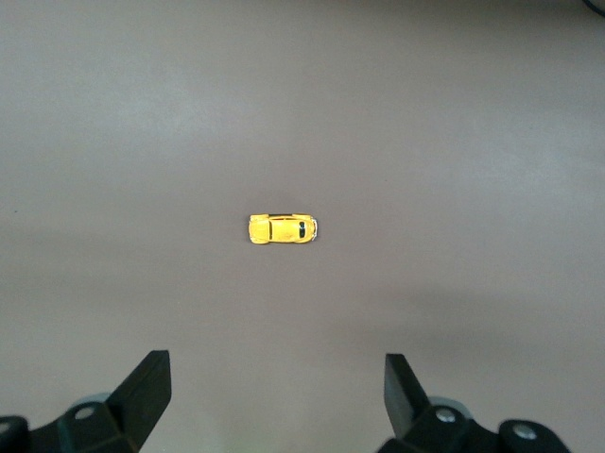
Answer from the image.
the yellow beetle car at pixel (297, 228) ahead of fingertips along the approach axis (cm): 41
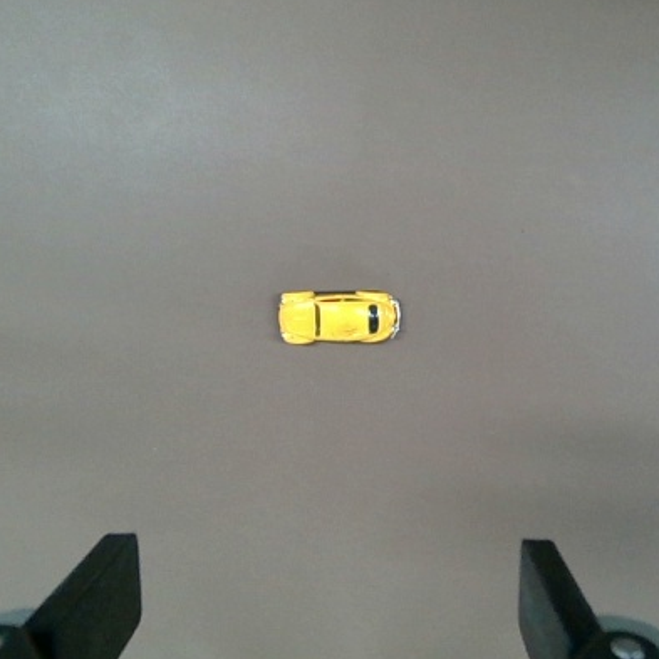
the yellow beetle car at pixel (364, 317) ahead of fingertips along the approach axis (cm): 41
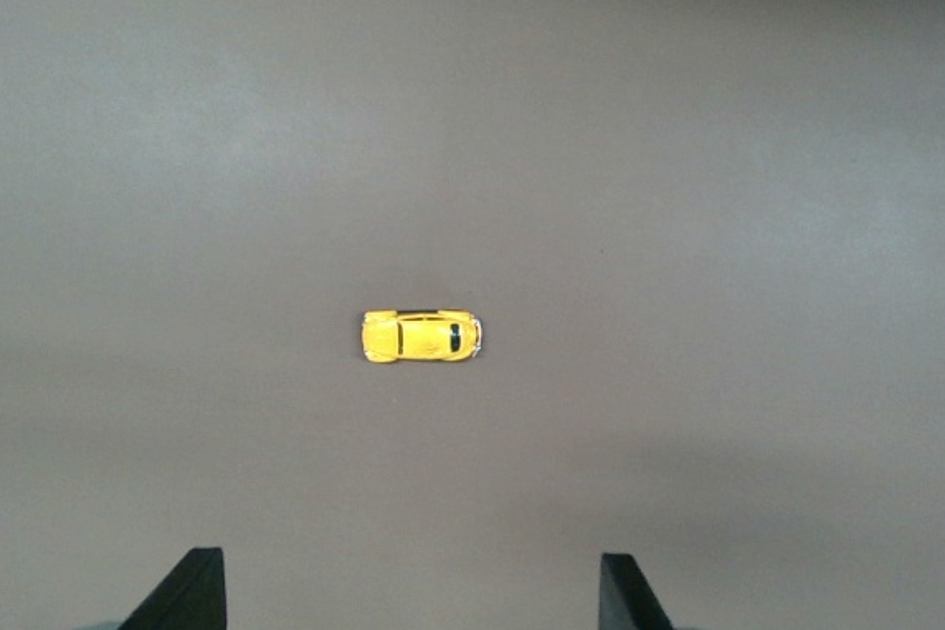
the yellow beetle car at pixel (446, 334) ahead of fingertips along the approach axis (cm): 41
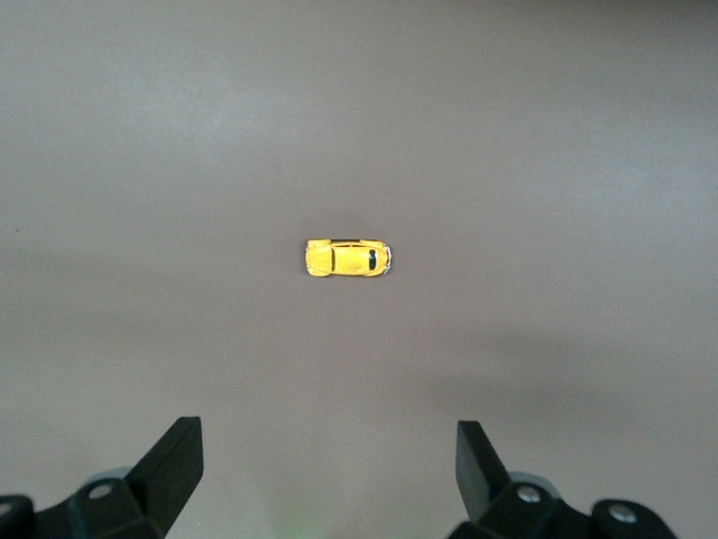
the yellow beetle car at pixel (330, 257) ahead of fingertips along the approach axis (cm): 39
